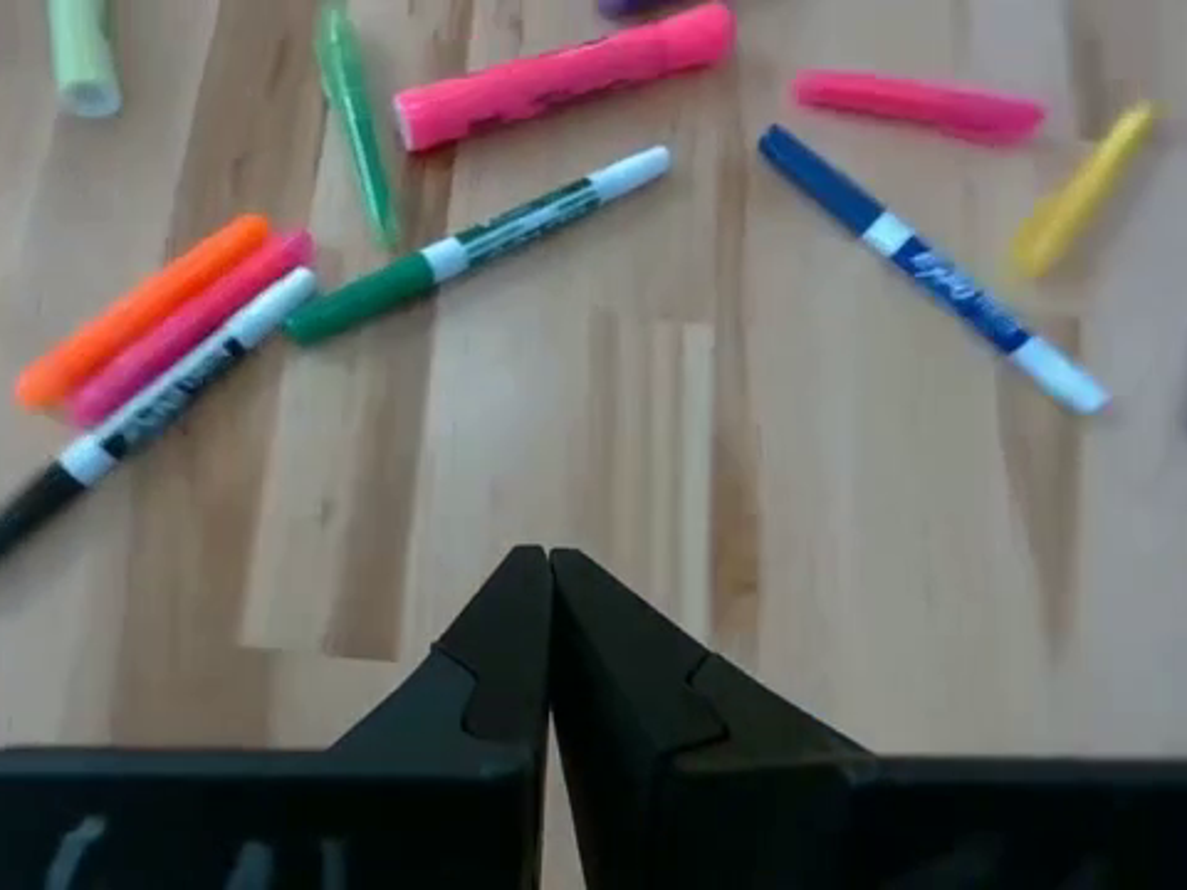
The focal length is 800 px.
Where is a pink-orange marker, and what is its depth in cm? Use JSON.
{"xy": [285, 255], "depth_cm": 24.8}
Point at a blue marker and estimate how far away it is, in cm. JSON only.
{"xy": [802, 164], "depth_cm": 26.6}
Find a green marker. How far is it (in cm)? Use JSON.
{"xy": [406, 283], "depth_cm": 24.5}
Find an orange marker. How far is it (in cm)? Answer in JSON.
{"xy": [60, 372], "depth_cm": 23.2}
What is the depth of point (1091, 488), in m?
0.250
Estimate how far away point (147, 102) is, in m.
0.266
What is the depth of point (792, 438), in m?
0.248
